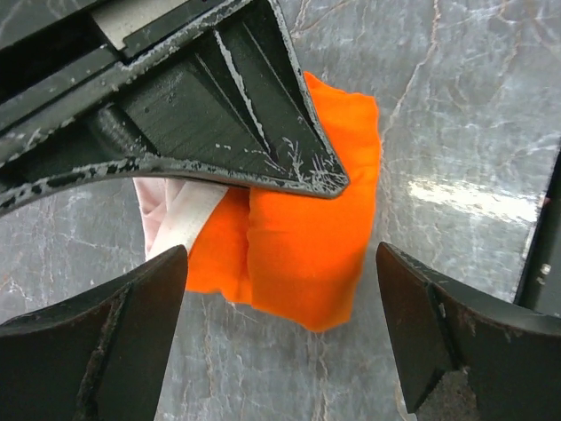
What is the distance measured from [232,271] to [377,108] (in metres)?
0.11

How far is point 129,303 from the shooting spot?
0.09 metres

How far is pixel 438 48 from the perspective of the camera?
16.7cm

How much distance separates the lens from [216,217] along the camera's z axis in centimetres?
15.6

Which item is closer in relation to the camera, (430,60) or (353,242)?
(353,242)

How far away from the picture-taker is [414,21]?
0.567 feet

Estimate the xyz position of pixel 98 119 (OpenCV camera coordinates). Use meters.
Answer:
(-0.046, -0.023, 0.089)

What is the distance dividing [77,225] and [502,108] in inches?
9.84

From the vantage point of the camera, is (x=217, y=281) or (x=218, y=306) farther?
(x=218, y=306)

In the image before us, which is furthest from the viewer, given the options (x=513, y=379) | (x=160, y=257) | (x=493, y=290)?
(x=493, y=290)

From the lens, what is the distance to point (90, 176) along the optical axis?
0.09m

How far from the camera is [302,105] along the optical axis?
0.13 meters

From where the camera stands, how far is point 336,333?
6.61 inches

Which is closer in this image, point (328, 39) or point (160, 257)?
point (160, 257)

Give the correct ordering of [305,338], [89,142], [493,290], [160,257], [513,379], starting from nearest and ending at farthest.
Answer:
[513,379] < [89,142] < [160,257] < [493,290] < [305,338]

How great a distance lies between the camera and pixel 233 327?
18.5 cm

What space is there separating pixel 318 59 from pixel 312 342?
0.15 metres

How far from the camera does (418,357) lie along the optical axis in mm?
105

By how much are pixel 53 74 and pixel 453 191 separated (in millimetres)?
155

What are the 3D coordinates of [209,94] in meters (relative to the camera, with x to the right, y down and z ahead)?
(-0.022, -0.037, 0.110)

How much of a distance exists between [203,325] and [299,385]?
60 millimetres

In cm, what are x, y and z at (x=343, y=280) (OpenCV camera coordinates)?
(2.5, 2.8, 13.9)

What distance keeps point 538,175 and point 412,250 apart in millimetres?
62
